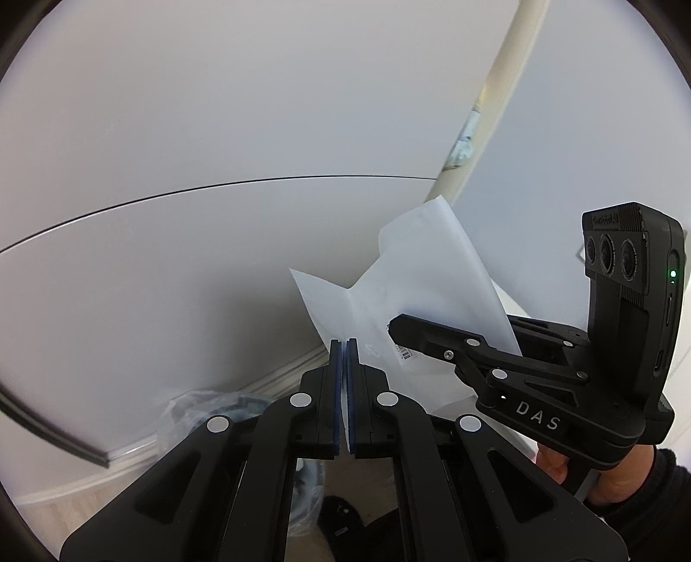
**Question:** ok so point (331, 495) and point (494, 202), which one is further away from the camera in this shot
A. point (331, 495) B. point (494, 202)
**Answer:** A

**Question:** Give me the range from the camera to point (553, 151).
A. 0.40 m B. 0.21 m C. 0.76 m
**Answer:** A

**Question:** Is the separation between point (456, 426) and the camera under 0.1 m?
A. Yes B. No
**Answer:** A

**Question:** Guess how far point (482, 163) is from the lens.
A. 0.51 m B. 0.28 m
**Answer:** A

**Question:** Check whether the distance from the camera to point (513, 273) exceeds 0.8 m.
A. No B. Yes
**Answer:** A

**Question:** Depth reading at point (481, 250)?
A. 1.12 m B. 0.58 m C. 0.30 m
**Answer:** B

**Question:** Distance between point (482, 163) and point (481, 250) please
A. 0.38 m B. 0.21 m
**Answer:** B

